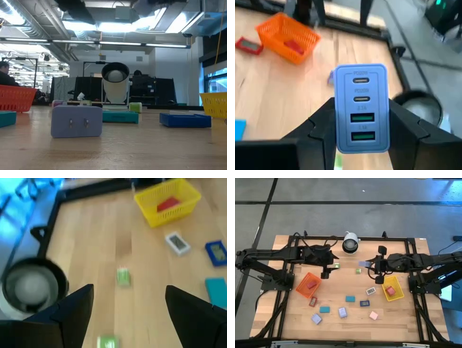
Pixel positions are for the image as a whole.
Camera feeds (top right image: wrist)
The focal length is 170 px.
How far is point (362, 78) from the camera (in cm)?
8.6
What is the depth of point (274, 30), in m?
0.52
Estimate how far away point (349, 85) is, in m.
0.09
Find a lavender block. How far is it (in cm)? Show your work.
Position in the image: (361, 107)
Endpoints: (360, 64), (363, 152)
Size in the image = √((363 - 360)² + (152 - 64)²) = 88 px
True size ≈ 4.5 cm
Depth = focal length · true size / size in the image = 170 · 4.5 / 88 = 8.7 cm
